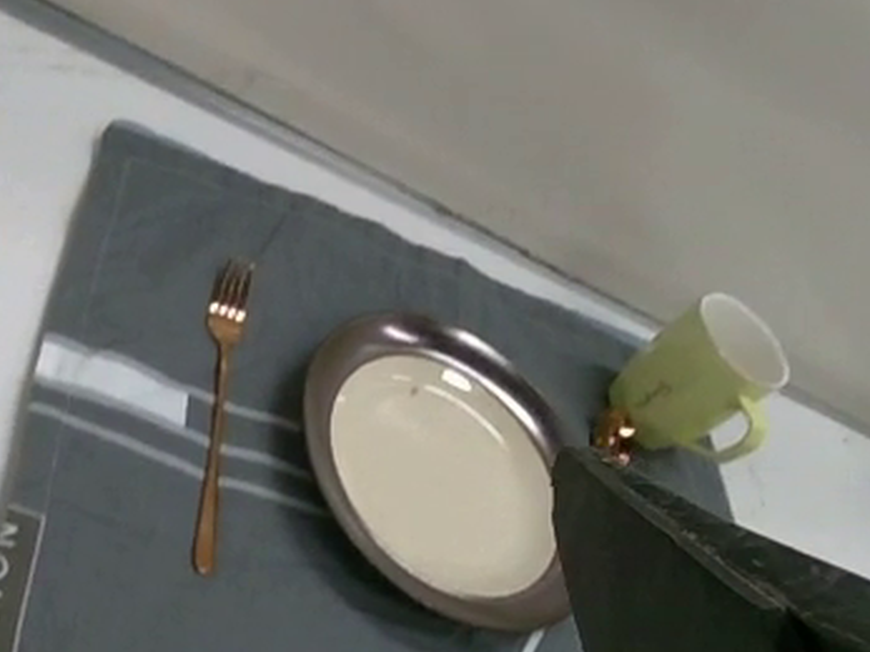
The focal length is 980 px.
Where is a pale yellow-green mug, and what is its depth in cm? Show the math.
Pixel: (708, 369)
Opposite edges: (650, 447), (769, 329)
Size in the image = sqrt((769 - 650)**2 + (447 - 329)**2) = 168 px
Actual size ~ 12.2 cm
Distance from the camera = focal length * actual size / size in the image = 980 * 12.2 / 168 = 71.2 cm
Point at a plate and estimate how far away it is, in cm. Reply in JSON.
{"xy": [429, 435], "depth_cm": 63.3}
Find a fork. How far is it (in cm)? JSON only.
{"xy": [229, 297], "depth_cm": 61.7}
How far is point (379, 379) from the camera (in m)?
0.635
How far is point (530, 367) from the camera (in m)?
0.725
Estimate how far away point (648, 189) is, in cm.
80.4
